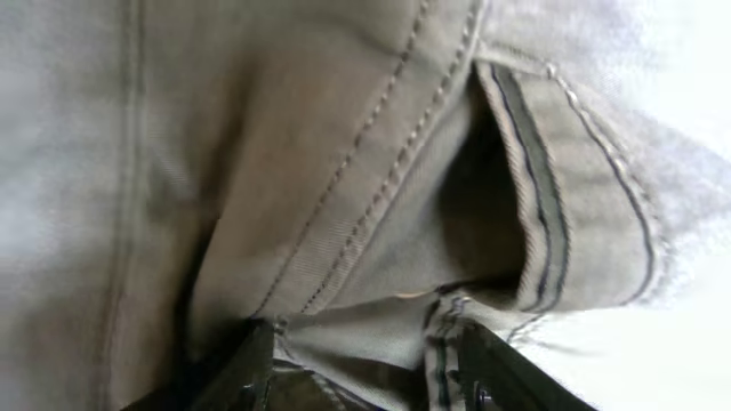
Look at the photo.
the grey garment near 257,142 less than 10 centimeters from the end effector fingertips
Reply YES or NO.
YES
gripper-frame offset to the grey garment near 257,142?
left 2.4 centimeters, up 4.8 centimeters, forward 1.3 centimeters
